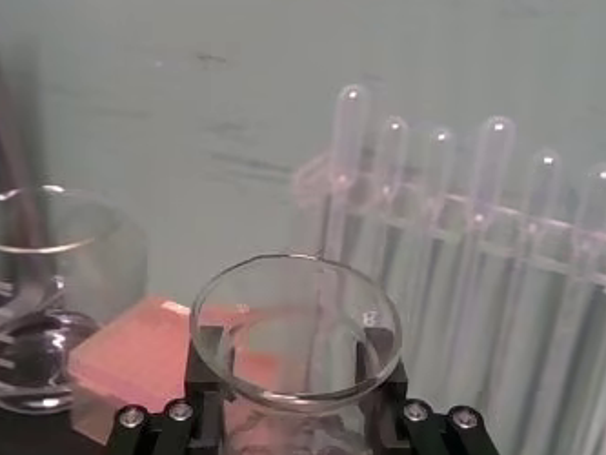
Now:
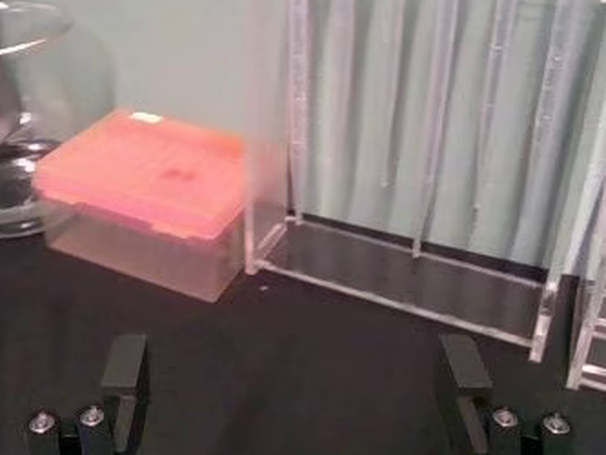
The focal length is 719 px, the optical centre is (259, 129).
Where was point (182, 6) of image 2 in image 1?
[223, 211]
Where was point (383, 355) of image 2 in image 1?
out of view
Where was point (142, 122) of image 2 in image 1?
[173, 313]
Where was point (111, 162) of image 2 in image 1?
[143, 356]
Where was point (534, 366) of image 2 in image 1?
out of view
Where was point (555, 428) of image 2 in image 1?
on the gripper
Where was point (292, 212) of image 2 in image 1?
hidden
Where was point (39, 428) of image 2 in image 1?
on the gripper
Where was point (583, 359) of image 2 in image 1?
out of view
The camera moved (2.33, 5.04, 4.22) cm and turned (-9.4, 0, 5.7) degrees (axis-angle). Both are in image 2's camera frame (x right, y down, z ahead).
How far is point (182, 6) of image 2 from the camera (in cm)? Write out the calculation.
Same point in image 1: (223, 211)
Lens distortion: small
Without the rotation = (223, 211) rotated by (9.4, 0, -5.7) degrees = (226, 96)
Disparity in y = 96 - 6 = 90 px
Pixels from centre = 96 - 129 = -33 px
Depth = (focal length * move down - pixels from centre * move ahead) / disparity = (719 * 5.04 - (-33) * 4.22) / 90 = (3623.76 - (-139.26)) / 90 = 3763.02 / 90 = 41.8 cm
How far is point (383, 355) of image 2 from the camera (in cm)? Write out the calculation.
Same point in image 1: out of view, so can't triangulate
Depth: about 33.6 cm
